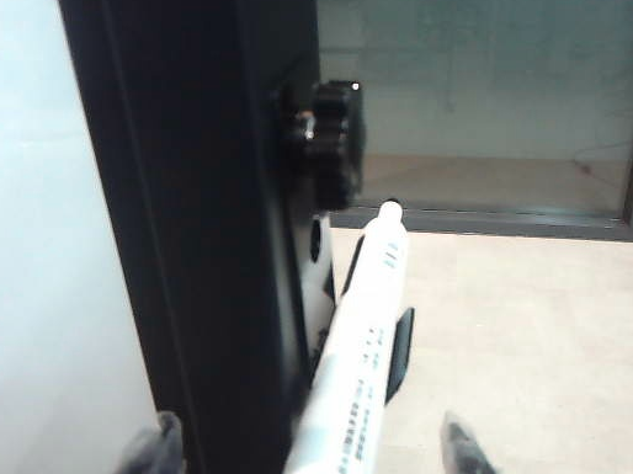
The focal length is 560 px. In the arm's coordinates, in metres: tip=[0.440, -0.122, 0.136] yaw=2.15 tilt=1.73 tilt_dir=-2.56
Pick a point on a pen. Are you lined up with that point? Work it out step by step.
Pen: at (356, 379)
Going straight down, the gripper lands at: (313, 434)
Offset right in the image ≈ 0.007 m
Offset up in the image ≈ 0.013 m
Image right, in the arm's axes = (cos(yaw), sin(yaw)) = (cos(2.15), sin(2.15)) = (-0.547, 0.837)
Image up, in the arm's axes = (-sin(yaw), cos(yaw)) = (-0.837, -0.547)
Move = offset right × image right + offset up × image up = 0.007 × (-0.547, 0.837) + 0.013 × (-0.837, -0.547) = (-0.015, -0.001) m
Goal = tip + move = (0.440, -0.122) + (-0.015, -0.001) = (0.425, -0.123) m
Length of the move = √((-0.015)² + (-0.001)²) = 0.015 m
Lined up (within 0.02 m)? 0.015 < 0.02, so yes
